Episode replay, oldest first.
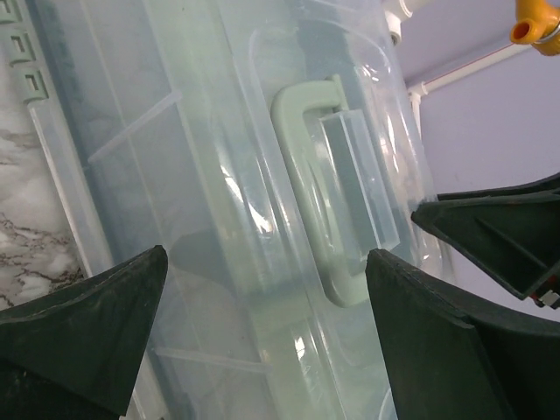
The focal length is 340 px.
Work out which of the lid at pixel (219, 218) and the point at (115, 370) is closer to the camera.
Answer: point at (115, 370)
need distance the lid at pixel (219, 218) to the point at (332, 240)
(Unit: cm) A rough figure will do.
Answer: 6
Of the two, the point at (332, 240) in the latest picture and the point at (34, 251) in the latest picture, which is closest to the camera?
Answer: point at (332, 240) in the latest picture
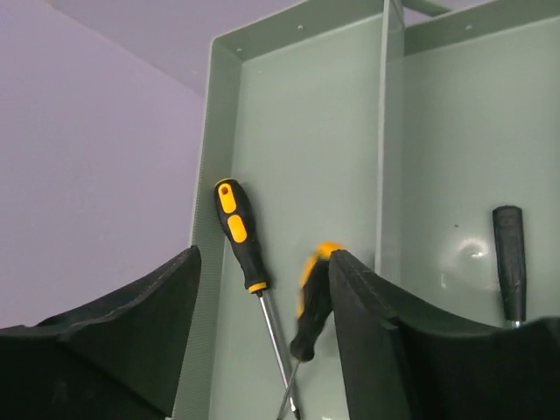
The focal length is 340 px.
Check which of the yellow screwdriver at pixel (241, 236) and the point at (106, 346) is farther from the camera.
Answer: yellow screwdriver at pixel (241, 236)
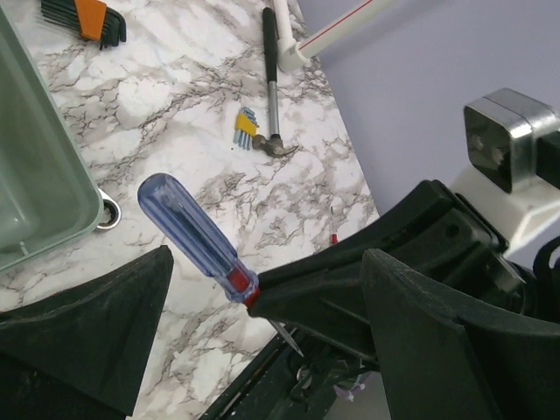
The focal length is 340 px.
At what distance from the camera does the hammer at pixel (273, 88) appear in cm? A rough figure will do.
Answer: 52
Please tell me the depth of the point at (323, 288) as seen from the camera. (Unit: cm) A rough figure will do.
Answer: 18
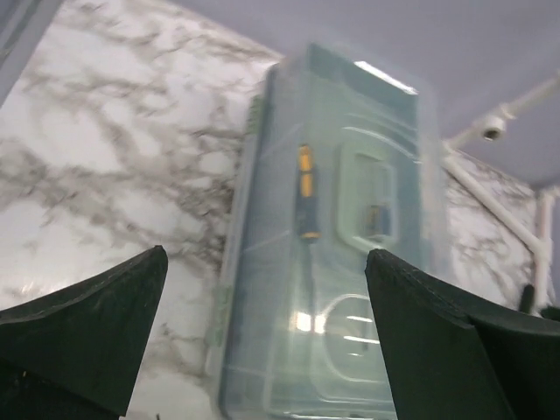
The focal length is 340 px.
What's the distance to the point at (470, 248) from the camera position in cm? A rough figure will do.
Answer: 71
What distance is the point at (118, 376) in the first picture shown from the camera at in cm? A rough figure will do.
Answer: 11
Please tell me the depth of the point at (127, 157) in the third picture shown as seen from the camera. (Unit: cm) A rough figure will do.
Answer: 35
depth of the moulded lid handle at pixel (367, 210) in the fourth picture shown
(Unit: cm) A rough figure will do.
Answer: 32
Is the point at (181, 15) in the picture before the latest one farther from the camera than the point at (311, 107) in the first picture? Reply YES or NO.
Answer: YES.
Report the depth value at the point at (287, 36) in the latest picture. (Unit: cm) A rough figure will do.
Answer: 60
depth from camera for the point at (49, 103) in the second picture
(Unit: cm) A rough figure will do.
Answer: 40
